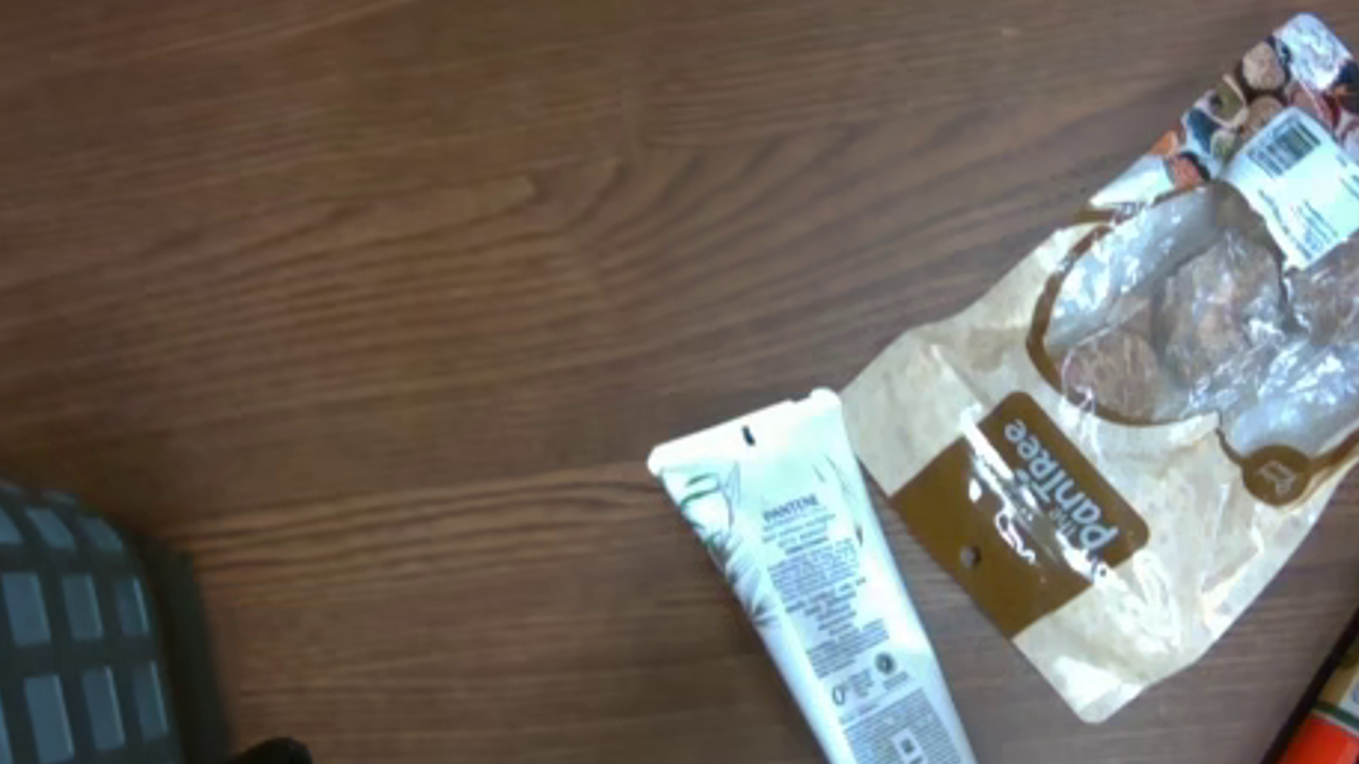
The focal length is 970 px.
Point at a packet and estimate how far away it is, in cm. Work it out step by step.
Pixel: (1113, 432)
Opposite edges: (1073, 221), (1320, 511)
Apparent size = √((1320 - 1073)² + (511 - 221)²) = 381 px
Physical size ≈ 13.5 cm
Distance = focal length · physical size / apparent size = 970 · 13.5 / 381 = 34.4 cm
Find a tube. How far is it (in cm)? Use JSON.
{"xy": [762, 480], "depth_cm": 34.5}
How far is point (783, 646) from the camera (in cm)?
32.2
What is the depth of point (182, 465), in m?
0.396
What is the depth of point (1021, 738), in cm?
35.7
